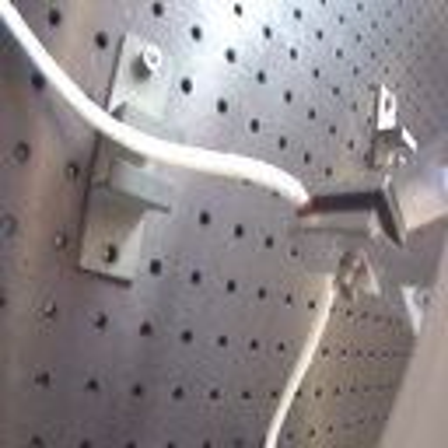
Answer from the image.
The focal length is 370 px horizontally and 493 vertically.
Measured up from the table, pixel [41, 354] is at 0.0 inches.
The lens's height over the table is 6.6 inches.
